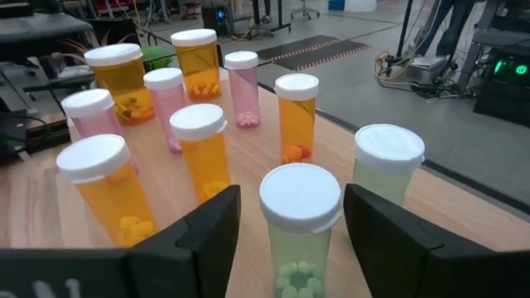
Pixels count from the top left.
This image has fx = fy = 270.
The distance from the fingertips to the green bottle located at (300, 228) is 2.8 centimetres.
